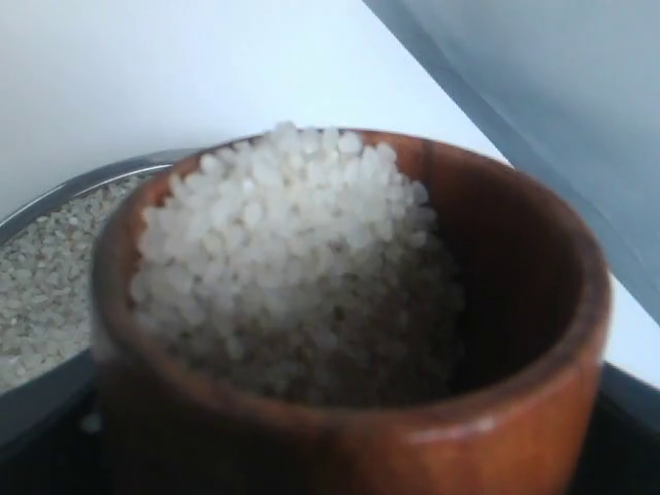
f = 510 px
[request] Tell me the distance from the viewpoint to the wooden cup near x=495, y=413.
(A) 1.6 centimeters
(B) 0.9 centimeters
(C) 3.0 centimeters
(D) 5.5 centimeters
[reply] (D) 5.5 centimeters
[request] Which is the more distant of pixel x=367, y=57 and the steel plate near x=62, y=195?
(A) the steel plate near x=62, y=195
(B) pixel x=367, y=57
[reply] (B) pixel x=367, y=57
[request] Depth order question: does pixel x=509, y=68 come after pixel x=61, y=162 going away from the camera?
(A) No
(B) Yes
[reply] (B) Yes
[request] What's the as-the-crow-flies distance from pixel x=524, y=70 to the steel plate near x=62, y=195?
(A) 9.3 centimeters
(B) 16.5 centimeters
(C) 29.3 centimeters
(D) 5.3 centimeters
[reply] (C) 29.3 centimeters
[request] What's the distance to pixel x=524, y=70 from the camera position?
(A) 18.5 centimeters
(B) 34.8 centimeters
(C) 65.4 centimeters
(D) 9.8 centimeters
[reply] (B) 34.8 centimeters
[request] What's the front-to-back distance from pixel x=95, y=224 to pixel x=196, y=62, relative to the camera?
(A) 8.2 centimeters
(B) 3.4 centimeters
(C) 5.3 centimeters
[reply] (A) 8.2 centimeters
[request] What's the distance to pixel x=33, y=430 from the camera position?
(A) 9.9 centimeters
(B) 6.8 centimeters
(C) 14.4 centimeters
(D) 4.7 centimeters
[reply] (B) 6.8 centimeters
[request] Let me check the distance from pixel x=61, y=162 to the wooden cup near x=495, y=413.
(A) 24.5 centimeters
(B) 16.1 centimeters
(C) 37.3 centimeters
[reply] (A) 24.5 centimeters
